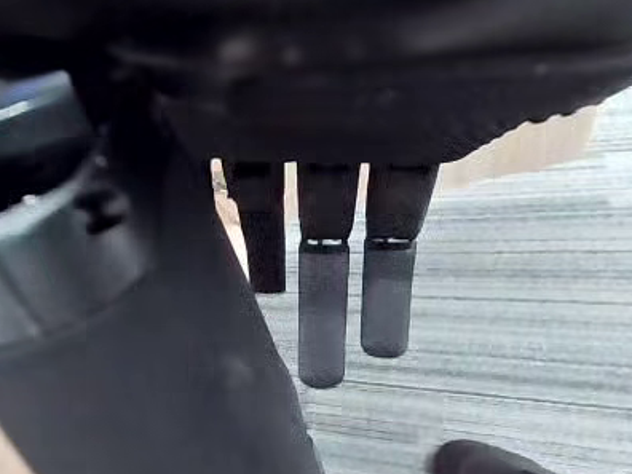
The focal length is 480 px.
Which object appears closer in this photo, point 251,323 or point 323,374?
point 251,323

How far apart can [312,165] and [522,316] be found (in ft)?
1.823

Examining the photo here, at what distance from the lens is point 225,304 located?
0.064m

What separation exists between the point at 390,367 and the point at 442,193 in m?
0.254

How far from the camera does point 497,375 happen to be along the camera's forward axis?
572 mm

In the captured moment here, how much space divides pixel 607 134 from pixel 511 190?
0.451 feet

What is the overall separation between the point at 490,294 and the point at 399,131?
589mm

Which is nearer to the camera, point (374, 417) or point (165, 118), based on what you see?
point (165, 118)

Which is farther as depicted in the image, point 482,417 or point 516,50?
point 482,417

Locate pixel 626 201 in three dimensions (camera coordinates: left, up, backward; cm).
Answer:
(-38.2, 4.2, -60.9)

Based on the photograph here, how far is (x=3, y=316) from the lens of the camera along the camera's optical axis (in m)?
0.047

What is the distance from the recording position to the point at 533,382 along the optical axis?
558 millimetres

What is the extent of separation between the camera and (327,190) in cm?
11.7

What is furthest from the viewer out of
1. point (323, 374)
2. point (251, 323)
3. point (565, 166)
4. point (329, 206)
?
point (565, 166)

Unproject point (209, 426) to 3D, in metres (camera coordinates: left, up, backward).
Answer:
(0.014, -0.026, -0.064)

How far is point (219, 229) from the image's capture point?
0.212ft

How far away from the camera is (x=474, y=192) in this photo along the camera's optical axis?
0.673 metres

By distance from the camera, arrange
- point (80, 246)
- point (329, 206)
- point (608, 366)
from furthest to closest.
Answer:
point (608, 366)
point (329, 206)
point (80, 246)

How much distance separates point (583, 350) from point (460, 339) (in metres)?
0.134

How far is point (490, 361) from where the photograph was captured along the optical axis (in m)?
0.580

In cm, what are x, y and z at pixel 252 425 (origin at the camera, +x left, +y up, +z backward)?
(0.9, -2.8, -6.9)

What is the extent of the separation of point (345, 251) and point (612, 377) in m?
0.536

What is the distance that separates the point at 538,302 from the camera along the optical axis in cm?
59.1
